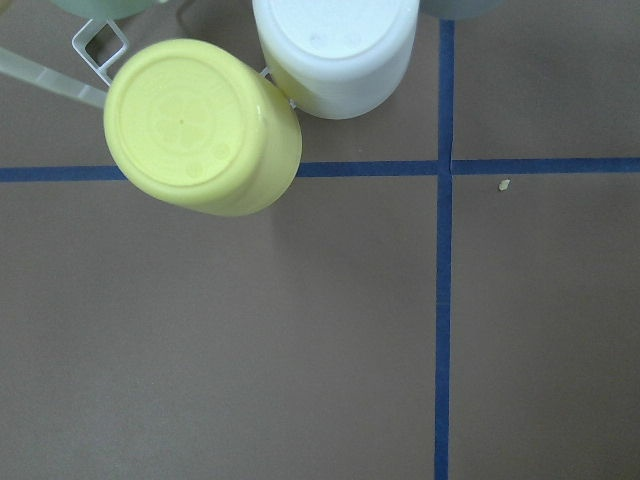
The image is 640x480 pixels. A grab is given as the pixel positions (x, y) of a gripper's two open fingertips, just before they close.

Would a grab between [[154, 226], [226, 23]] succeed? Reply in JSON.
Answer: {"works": true}

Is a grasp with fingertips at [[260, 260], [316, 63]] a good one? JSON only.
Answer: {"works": false, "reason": "slips"}

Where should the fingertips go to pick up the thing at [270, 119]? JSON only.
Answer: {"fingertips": [[171, 224], [251, 43]]}

